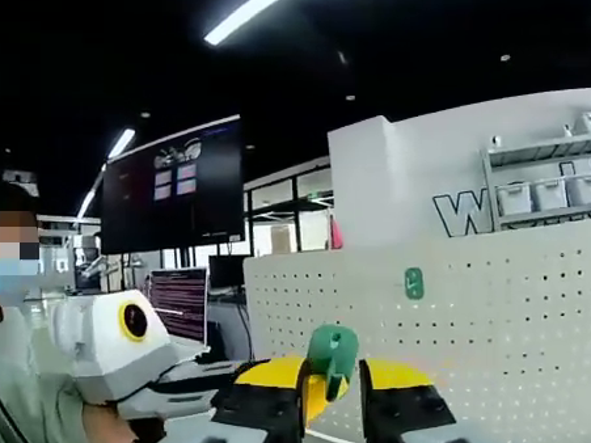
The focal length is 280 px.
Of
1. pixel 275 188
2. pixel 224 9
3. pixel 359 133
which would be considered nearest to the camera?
pixel 224 9

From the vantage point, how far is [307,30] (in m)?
1.96

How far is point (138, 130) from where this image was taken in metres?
2.75

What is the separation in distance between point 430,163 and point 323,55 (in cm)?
155.0

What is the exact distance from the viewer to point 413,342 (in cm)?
33.5

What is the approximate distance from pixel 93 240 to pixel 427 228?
5671mm

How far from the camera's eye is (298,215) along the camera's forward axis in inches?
165.99

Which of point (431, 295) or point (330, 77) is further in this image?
point (330, 77)

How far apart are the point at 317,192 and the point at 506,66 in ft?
10.02

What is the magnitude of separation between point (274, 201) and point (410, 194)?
2473 millimetres

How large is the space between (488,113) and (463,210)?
1091mm

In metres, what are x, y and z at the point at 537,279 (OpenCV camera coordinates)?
(0.290, 0.070, 0.235)

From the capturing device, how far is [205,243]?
0.72m

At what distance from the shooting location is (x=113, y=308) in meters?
0.14

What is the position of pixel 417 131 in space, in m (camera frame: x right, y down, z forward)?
(1.316, -1.005, 2.734)

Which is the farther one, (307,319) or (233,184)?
(233,184)

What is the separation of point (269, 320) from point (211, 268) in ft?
8.47

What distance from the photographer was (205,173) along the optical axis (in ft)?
2.41

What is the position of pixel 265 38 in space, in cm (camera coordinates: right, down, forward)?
(-30.4, -157.0, 201.1)

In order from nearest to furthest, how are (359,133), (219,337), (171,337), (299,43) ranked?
(171,337) → (299,43) → (219,337) → (359,133)

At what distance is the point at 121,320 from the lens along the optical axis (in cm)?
13.9

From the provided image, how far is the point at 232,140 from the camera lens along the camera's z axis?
28.60 inches

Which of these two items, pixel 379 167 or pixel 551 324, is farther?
pixel 379 167
